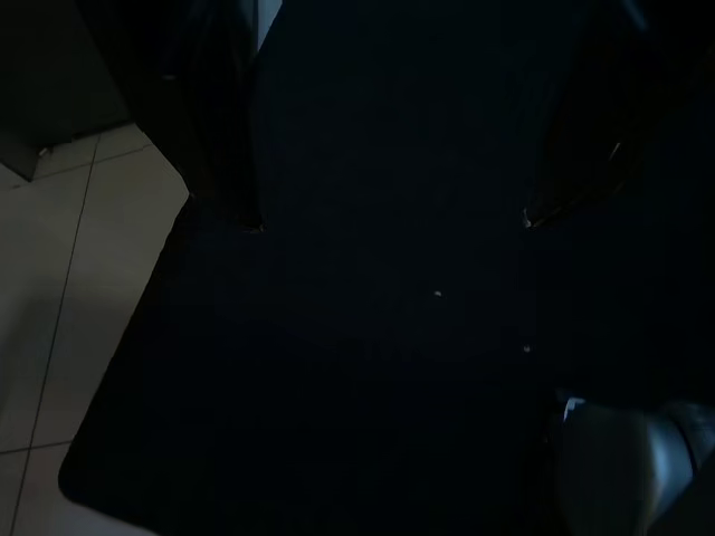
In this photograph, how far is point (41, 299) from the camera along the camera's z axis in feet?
2.767

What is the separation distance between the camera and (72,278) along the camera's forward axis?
0.843 meters

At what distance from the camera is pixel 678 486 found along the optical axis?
0.680 feet

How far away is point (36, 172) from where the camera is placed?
3.155 ft

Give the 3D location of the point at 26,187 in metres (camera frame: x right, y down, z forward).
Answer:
(-0.727, -0.198, 0.951)

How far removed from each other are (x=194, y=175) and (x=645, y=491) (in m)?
0.253

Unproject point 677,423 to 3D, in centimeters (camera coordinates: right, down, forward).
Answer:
(16.0, 7.3, 21.9)

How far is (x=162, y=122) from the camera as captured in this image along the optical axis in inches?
2.62

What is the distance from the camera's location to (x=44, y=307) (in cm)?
83.3

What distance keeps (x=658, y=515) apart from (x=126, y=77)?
0.270 m

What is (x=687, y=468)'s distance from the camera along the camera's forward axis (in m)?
0.208

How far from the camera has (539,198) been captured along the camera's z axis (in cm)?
9.8

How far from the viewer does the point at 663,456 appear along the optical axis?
8.39 inches

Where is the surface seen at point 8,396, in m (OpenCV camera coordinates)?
(-0.621, 0.212, 0.772)
